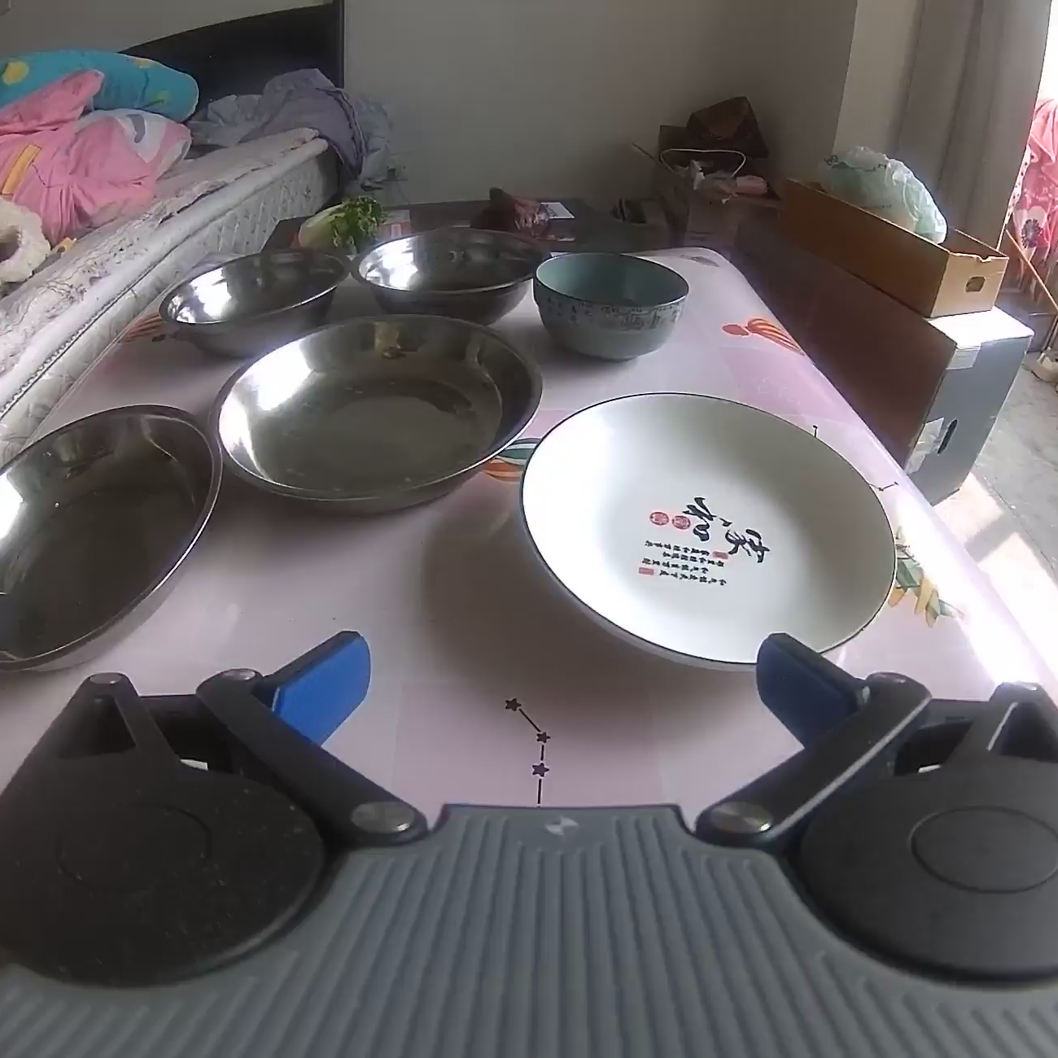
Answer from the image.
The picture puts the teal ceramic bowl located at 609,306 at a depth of thirty-nine centimetres.
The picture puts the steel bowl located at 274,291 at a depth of forty-eight centimetres.
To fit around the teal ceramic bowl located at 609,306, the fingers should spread ten centimetres.
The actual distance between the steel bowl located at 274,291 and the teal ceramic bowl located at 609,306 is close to thirty centimetres.
